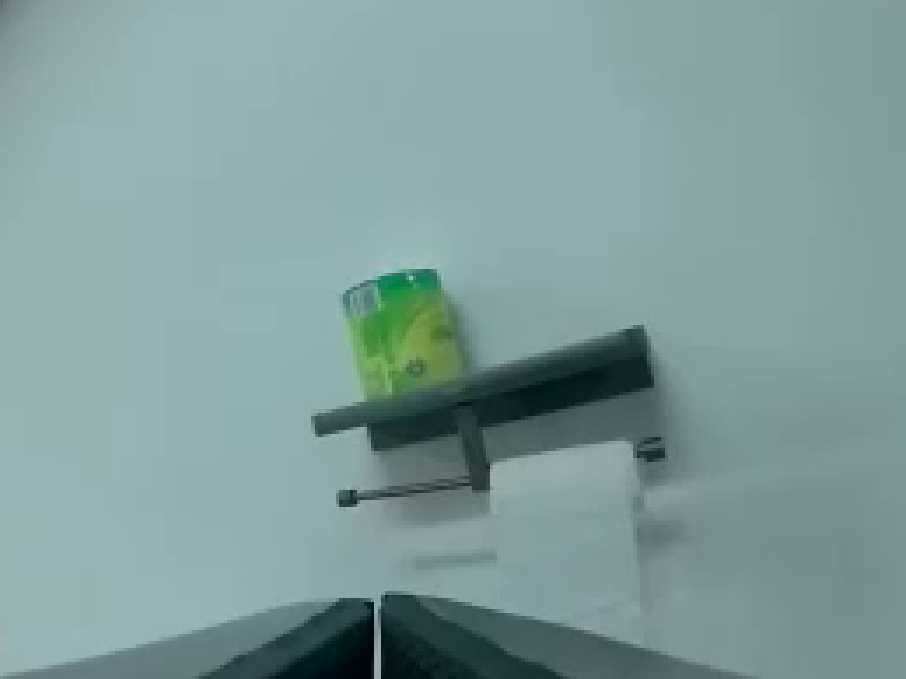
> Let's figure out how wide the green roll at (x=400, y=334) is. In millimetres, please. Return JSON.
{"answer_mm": 93}
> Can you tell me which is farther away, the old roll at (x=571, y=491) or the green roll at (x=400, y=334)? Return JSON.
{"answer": "green roll"}
